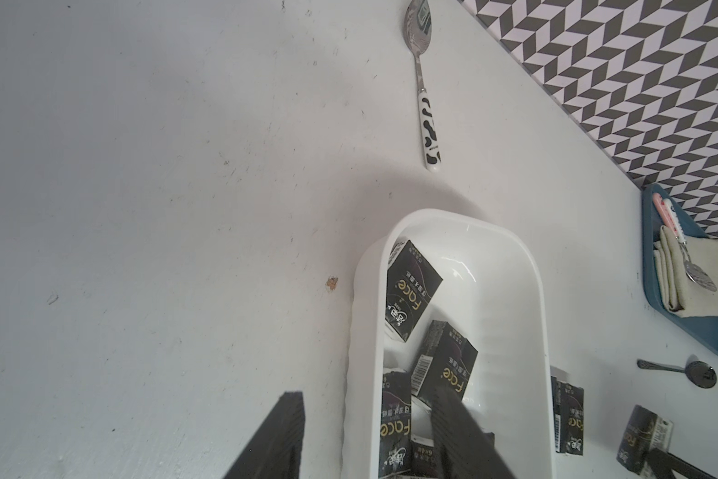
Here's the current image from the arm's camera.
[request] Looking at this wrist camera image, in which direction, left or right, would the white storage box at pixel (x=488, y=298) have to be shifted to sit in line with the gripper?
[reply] Left
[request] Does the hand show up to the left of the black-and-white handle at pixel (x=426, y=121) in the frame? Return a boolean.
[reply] True
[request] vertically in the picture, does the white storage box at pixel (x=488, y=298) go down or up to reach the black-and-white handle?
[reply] Up
